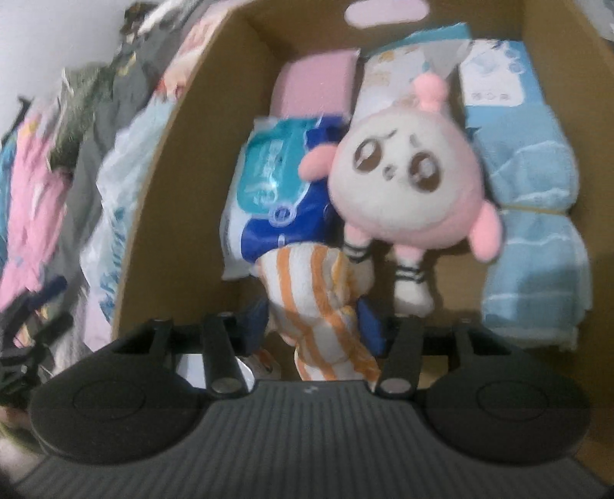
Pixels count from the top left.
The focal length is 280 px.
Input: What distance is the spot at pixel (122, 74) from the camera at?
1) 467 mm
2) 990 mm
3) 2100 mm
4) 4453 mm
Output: 1
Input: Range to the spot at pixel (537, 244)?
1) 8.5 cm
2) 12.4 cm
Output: 2
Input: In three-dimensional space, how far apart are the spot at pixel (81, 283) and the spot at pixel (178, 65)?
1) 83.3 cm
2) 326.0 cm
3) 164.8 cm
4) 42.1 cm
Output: 4
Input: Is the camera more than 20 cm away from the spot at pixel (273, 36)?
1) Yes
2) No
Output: 1
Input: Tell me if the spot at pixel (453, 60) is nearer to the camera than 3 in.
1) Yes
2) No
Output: 2
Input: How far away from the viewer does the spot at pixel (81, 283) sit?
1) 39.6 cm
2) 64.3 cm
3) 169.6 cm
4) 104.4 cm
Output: 1
